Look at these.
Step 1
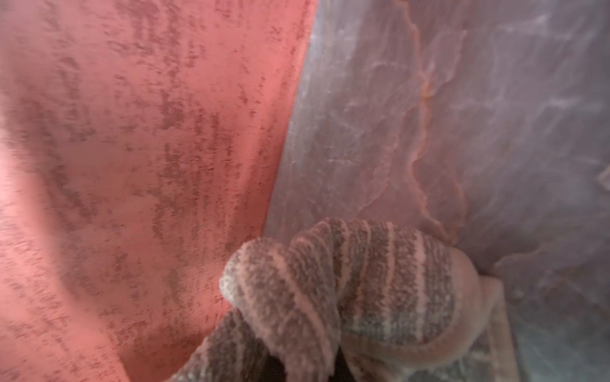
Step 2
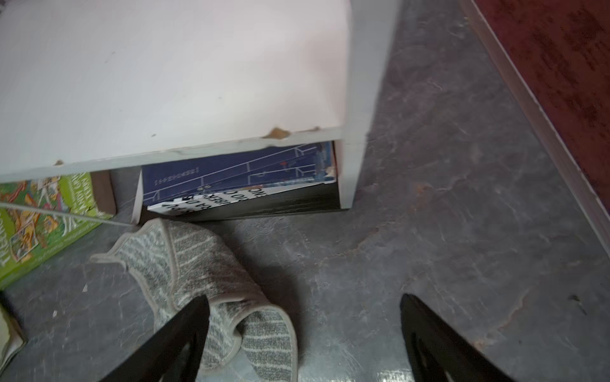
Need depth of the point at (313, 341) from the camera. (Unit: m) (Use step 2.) 0.230 metres
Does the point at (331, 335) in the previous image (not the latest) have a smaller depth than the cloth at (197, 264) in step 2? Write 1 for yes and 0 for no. 1
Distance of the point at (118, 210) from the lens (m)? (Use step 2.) 0.316 metres
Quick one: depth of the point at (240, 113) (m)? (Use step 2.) 0.113 metres
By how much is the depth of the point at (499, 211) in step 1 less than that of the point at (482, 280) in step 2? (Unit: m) 0.136 metres
